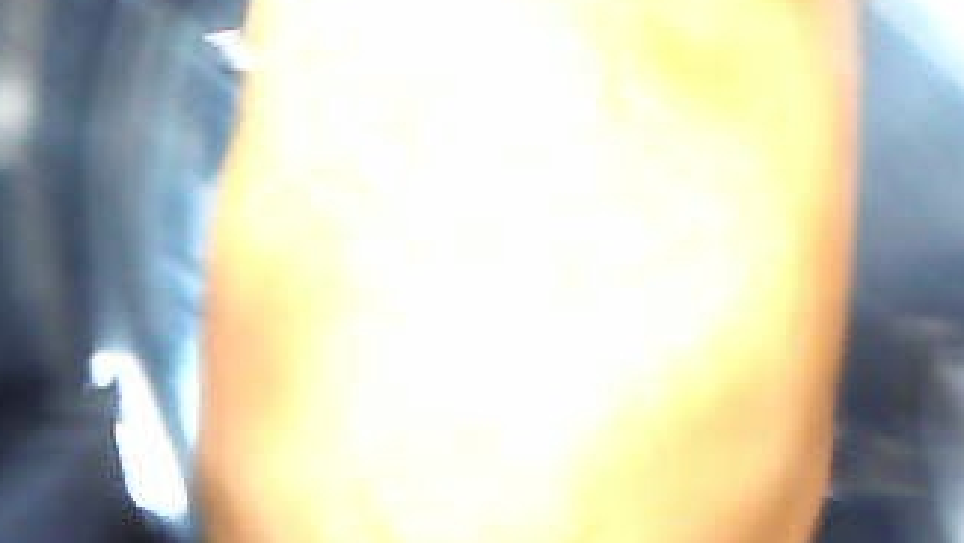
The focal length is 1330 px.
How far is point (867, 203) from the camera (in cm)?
15.1
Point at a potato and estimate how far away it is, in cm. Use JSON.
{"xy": [532, 250], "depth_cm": 9.6}
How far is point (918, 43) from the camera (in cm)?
15.3
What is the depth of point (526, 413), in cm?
9.3
